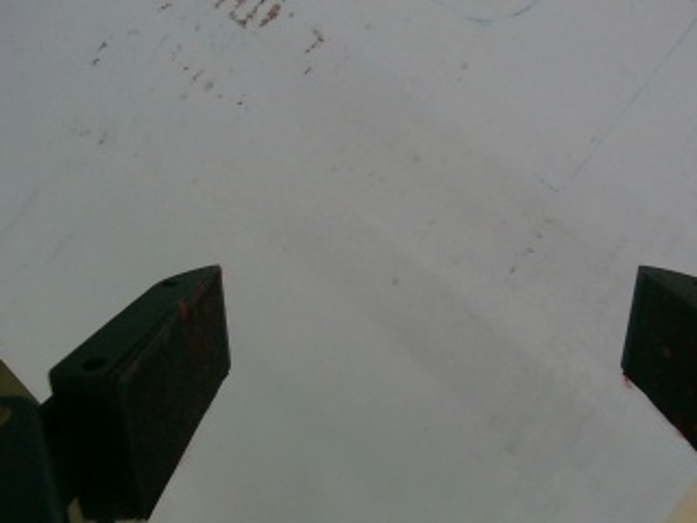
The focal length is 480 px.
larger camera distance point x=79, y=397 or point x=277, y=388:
point x=277, y=388
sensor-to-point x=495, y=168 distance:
25.2 centimeters
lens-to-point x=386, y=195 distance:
26.0 centimeters
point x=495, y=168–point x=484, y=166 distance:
0.6 centimeters
